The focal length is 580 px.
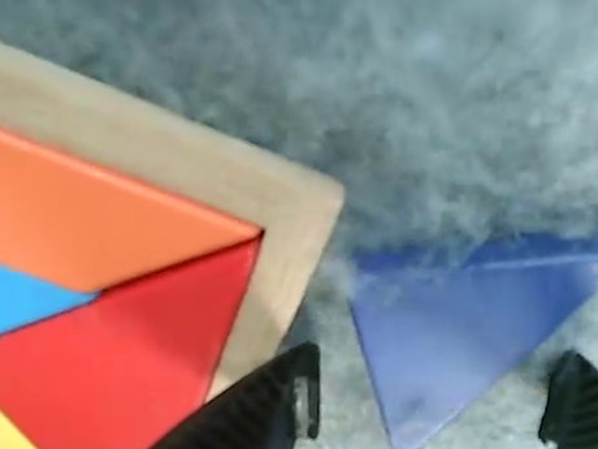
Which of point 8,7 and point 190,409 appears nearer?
point 8,7

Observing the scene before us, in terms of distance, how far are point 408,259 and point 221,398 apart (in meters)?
0.040

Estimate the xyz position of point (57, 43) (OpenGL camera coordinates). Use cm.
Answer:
(-3.8, 2.9, -9.9)

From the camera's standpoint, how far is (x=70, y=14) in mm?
97

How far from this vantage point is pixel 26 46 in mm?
100

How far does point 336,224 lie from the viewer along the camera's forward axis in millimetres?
105

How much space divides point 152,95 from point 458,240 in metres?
0.057

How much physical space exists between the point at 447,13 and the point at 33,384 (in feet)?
0.340

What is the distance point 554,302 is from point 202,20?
0.075 m

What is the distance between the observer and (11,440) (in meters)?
0.131

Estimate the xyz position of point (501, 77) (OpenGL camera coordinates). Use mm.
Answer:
(31, 23, -89)

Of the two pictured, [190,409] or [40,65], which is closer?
[40,65]

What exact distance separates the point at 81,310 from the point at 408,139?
0.216 ft

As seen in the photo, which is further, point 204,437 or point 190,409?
point 190,409

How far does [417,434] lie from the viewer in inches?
4.62

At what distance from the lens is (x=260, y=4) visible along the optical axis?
90mm

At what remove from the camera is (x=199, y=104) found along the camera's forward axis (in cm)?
10.0

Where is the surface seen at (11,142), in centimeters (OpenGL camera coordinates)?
(-4.5, 1.3, -9.8)

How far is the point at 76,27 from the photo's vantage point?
0.097 meters

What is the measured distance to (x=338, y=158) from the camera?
0.326 feet

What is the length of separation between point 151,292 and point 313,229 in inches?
1.25
